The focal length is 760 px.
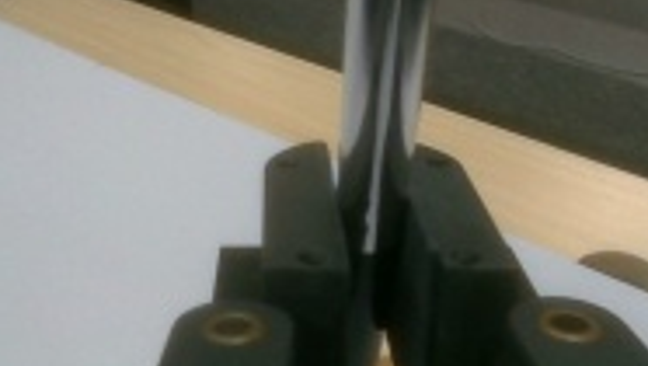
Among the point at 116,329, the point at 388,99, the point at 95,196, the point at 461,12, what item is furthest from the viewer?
the point at 461,12

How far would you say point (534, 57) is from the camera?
170.9 cm

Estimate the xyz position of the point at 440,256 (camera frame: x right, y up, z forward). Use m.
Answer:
(0.011, -0.007, 0.076)

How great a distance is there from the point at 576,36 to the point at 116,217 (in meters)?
1.579

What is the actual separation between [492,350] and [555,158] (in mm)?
397

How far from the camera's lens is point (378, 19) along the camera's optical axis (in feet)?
0.231

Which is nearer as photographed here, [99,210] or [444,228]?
[444,228]

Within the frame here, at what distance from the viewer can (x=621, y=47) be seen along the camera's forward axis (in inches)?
68.36

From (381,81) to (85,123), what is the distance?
41.7 cm

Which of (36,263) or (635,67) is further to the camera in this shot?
(635,67)

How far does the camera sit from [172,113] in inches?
18.28

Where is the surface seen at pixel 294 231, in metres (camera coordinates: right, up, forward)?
(-0.003, -0.005, 0.081)

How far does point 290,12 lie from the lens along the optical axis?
74.44 inches

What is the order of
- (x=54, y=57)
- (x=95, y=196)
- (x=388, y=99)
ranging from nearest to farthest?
1. (x=388, y=99)
2. (x=95, y=196)
3. (x=54, y=57)

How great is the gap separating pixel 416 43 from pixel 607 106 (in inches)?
66.31

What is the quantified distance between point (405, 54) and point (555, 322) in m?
0.029

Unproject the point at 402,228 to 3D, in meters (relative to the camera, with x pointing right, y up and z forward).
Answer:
(0.009, -0.005, 0.088)

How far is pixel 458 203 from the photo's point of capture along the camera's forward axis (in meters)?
0.087

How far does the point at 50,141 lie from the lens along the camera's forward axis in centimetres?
44.9

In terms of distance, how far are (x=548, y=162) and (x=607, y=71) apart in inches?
51.82

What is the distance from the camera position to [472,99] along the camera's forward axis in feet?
6.029

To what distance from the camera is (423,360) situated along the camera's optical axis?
0.079 metres

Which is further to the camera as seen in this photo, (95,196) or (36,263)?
(95,196)
